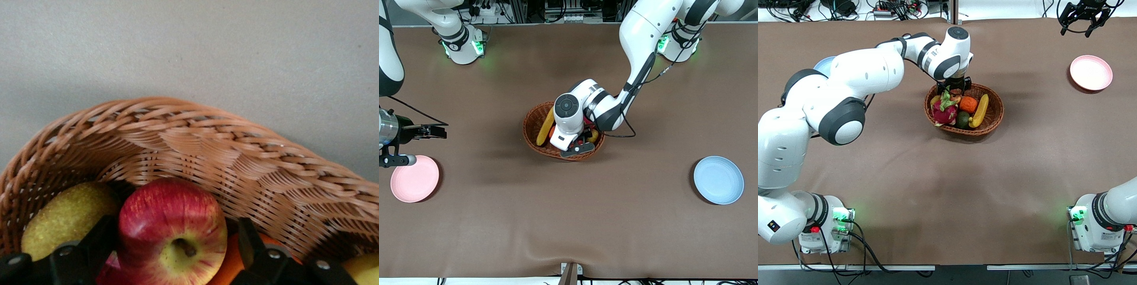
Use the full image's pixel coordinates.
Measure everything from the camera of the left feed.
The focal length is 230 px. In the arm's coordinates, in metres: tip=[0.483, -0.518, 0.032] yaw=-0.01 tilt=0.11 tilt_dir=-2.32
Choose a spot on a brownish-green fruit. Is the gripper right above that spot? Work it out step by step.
Brownish-green fruit: at (64, 217)
Spot straight below the gripper: (177, 232)
Gap right in the image ~ -0.063 m
Gap up in the image ~ 0.024 m
Image right, in the arm's axes = (cos(yaw), sin(yaw)) = (cos(-0.01), sin(-0.01)) = (1.000, -0.010)
Image up, in the arm's axes = (-sin(yaw), cos(yaw)) = (0.010, 1.000)
Move = gap right * image right + gap up * image up = -0.063 * (1.000, -0.010) + 0.024 * (0.010, 1.000) = (-0.063, 0.025) m
Goal = tip + move = (0.483, -0.518) + (-0.063, 0.025) = (0.420, -0.493) m
Length of the move = sqrt((-0.063)**2 + 0.025**2) = 0.068 m
Lined up (within 0.02 m)? 0.068 >= 0.02, so no
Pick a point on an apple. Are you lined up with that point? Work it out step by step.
Apple: at (172, 231)
Spot straight below the gripper: (177, 232)
Gap right in the image ~ 0.003 m
Gap up in the image ~ 0.021 m
Image right, in the arm's axes = (cos(yaw), sin(yaw)) = (cos(-0.01), sin(-0.01)) = (1.000, -0.010)
Image up, in the arm's axes = (-sin(yaw), cos(yaw)) = (0.010, 1.000)
Move = gap right * image right + gap up * image up = 0.003 * (1.000, -0.010) + 0.021 * (0.010, 1.000) = (0.003, 0.021) m
Goal = tip + move = (0.483, -0.518) + (0.003, 0.021) = (0.486, -0.497) m
Length of the move = sqrt(0.003**2 + 0.021**2) = 0.021 m
Lined up (within 0.02 m)? 0.021 >= 0.02, so no
